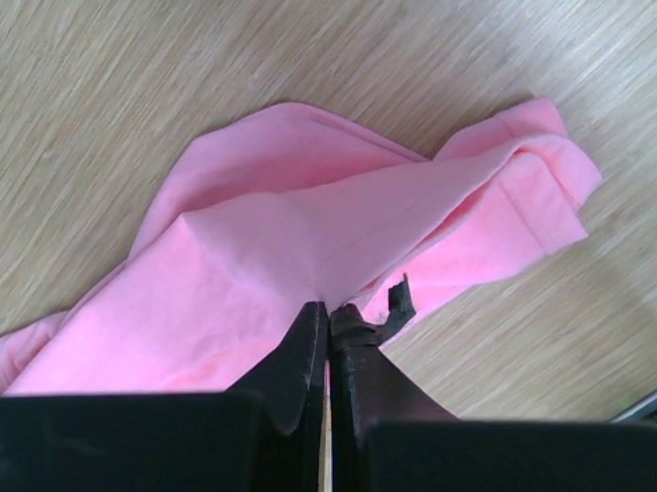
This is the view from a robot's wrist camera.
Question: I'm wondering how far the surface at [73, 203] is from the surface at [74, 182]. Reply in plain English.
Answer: Straight-line distance, the surface at [74, 182] to the surface at [73, 203]: 1.3 cm.

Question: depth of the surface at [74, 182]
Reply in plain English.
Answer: The camera sees the surface at [74, 182] at a depth of 31.5 cm.

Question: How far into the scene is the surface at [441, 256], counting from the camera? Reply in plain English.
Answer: Measured from the camera, the surface at [441, 256] is 29.4 cm away.

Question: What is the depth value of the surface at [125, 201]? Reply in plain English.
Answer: From where the picture was taken, the surface at [125, 201] is about 31.7 cm away.

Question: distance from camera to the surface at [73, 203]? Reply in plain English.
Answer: Along the camera's viewing axis, the surface at [73, 203] is 32.1 cm out.

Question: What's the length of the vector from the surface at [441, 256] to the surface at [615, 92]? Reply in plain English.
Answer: The surface at [441, 256] and the surface at [615, 92] sit about 11.9 cm from each other.

